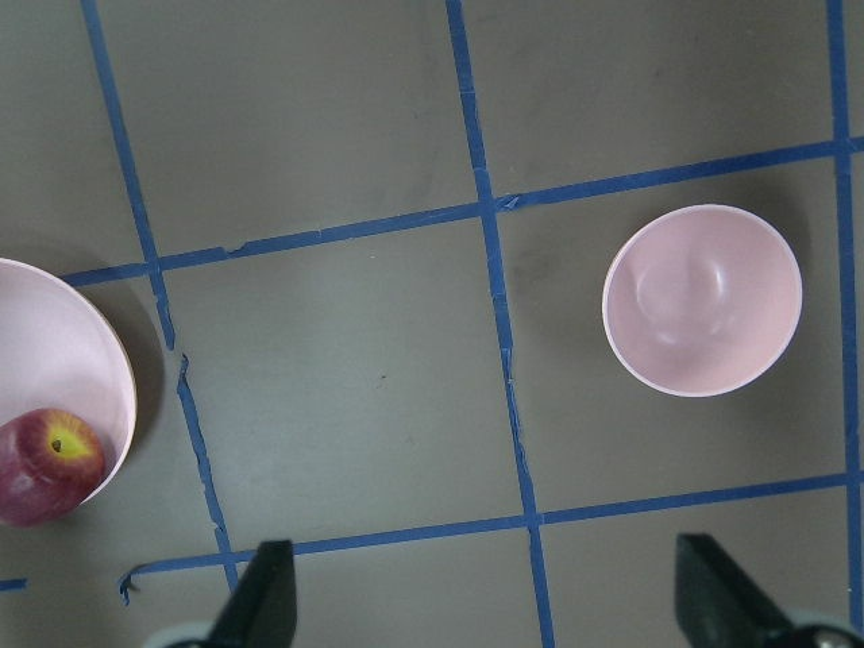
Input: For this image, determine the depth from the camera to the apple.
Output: 42.7 cm
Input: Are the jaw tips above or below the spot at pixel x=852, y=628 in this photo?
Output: above
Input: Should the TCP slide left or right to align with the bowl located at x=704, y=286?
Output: right
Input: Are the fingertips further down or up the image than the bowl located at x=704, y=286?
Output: down
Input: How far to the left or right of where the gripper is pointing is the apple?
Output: left 27.6 cm
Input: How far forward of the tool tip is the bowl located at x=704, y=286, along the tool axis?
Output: 27.5 cm
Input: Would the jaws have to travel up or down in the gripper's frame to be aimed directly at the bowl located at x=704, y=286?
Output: up
